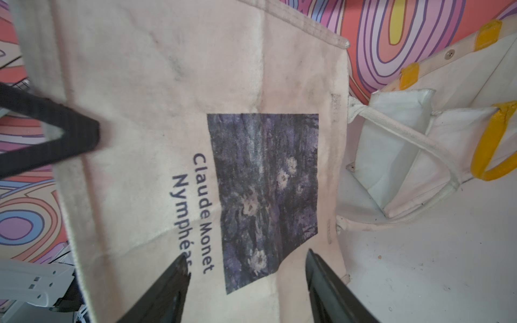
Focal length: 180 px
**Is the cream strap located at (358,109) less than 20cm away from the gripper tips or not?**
No.

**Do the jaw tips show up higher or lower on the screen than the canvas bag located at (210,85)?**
Lower.

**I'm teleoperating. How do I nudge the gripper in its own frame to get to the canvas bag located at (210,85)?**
3.3cm left / 7.3cm up / 9.6cm forward.

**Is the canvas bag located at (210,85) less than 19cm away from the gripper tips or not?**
Yes.

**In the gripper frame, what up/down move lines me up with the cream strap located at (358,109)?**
3.8cm up.

